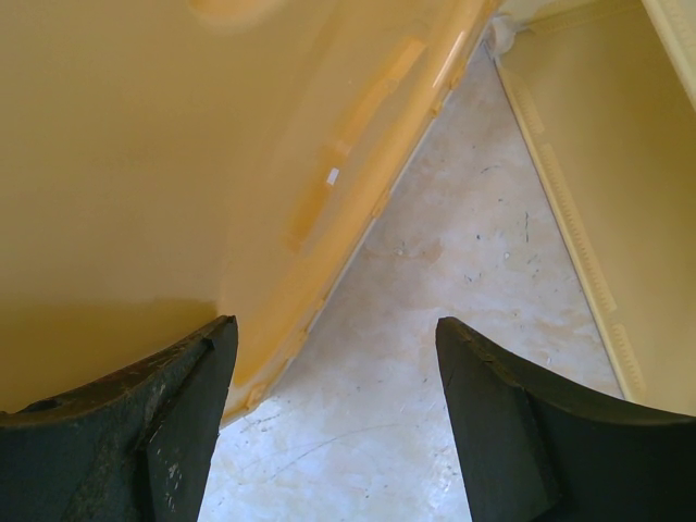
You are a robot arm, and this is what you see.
> Which lies at a shorter distance from the camera: the spot at pixel (x=574, y=398) or the spot at pixel (x=156, y=207)?
The spot at pixel (x=574, y=398)
> nearer the camera? the spot at pixel (x=119, y=464) or the spot at pixel (x=101, y=281)
The spot at pixel (x=119, y=464)
> Does the spot at pixel (x=571, y=66) sit beyond the 0.19 m mark from the camera? (yes/no)
Yes
> What's the camera depth reading for the spot at pixel (x=71, y=134)?
0.08 m
